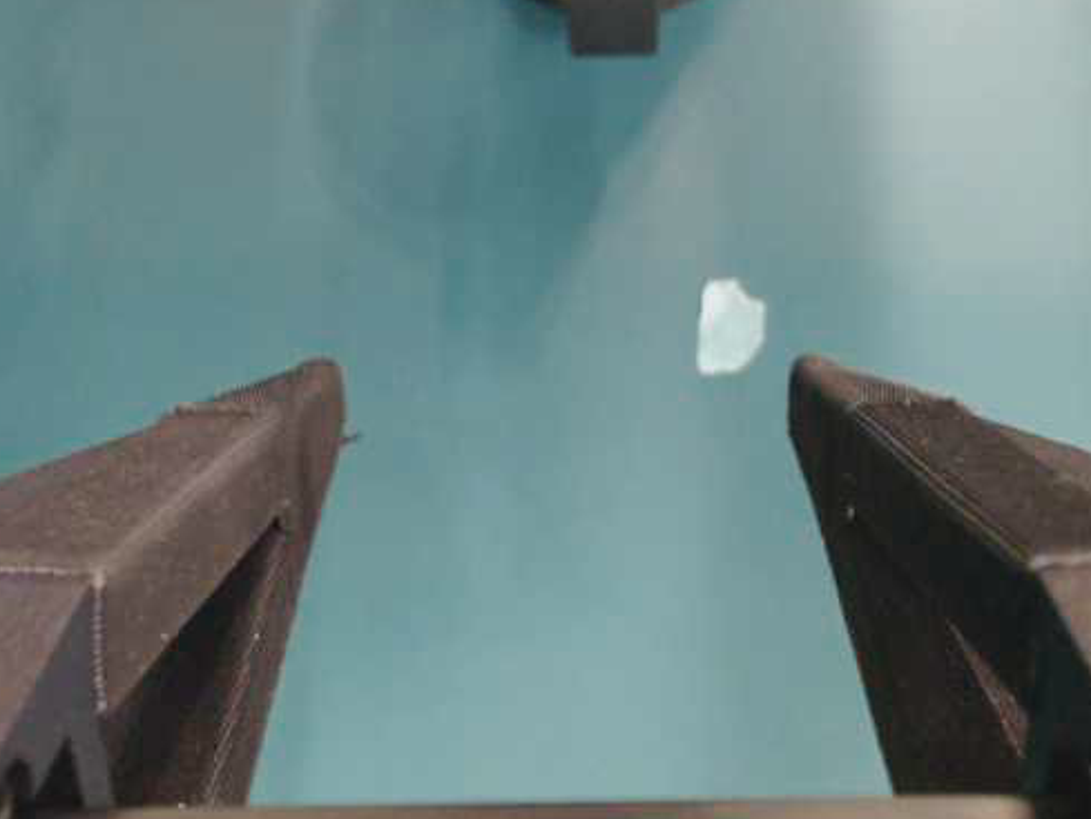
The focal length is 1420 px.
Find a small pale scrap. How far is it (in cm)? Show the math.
Position in the image: (732, 318)
Opposite edges: (729, 373), (735, 279)
Size in the image = √((735 − 729)² + (373 − 279)²) = 94 px
Physical size ≈ 1.8 cm
Depth = focal length × physical size ÷ size in the image = 1420 × 1.8 ÷ 94 = 27.2 cm
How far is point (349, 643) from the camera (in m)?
0.253
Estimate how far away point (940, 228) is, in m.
0.273
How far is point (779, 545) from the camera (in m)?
0.256
